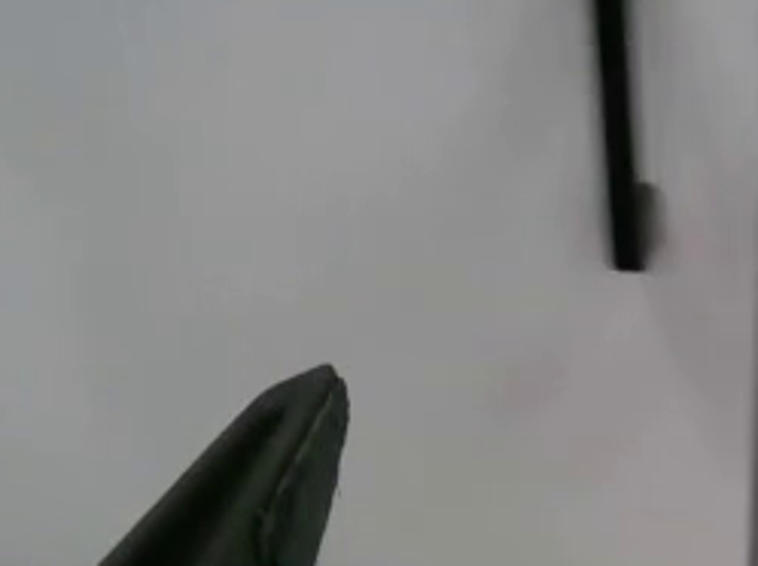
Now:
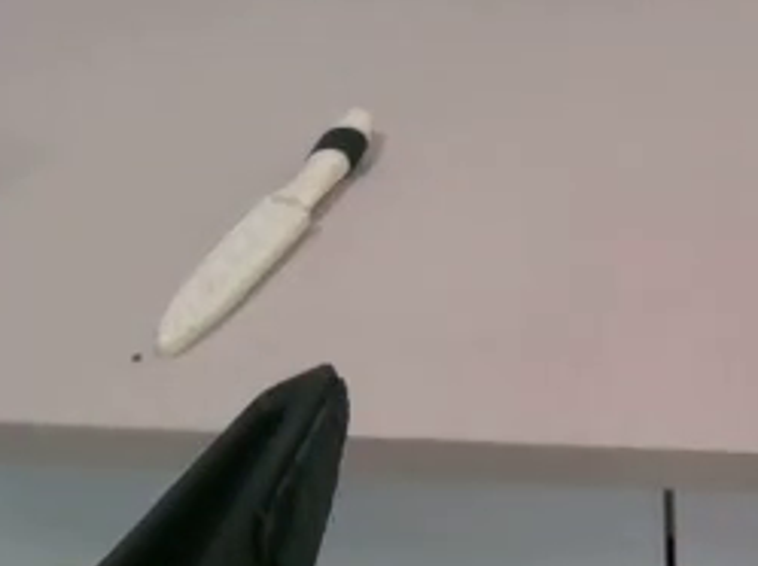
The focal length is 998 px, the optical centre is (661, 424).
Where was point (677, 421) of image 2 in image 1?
out of view
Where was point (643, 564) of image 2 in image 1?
out of view
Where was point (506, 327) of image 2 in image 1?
out of view
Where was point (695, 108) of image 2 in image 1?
out of view
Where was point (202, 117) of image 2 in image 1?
out of view
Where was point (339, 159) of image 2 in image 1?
out of view
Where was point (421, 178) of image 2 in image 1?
out of view
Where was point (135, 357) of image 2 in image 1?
out of view
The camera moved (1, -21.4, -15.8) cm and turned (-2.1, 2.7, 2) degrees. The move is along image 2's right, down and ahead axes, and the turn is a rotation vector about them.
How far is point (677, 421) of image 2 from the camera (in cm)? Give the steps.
In image 1: out of view, so can't triangulate
Depth ≈ 33.4 cm
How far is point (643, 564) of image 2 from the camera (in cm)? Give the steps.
In image 1: out of view, so can't triangulate
Depth ≈ 36.7 cm
